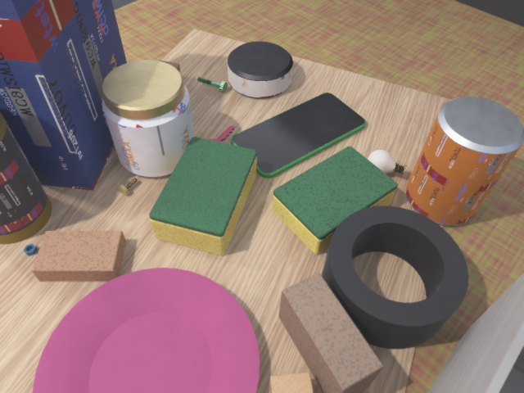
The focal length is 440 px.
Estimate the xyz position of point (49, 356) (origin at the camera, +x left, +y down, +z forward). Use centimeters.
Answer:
(16.5, 12.4, 33.9)

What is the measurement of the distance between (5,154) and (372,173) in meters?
0.34

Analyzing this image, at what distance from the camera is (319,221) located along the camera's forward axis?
40.5 centimetres

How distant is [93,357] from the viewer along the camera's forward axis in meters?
0.35

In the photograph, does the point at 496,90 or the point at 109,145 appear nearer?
the point at 109,145

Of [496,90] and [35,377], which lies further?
[496,90]

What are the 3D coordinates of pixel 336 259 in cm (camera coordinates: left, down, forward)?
(-6.2, 5.2, 36.1)

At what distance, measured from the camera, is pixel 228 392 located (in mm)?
329

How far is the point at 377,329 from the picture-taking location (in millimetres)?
342

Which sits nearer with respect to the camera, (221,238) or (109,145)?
(221,238)

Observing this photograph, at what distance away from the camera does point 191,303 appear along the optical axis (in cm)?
37.5

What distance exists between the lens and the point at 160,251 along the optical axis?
41.7cm

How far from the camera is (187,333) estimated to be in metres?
0.36

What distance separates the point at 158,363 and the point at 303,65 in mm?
438

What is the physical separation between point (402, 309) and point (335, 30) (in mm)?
486

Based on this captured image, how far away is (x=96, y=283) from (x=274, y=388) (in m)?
0.19

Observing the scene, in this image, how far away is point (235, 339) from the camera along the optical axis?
0.35m
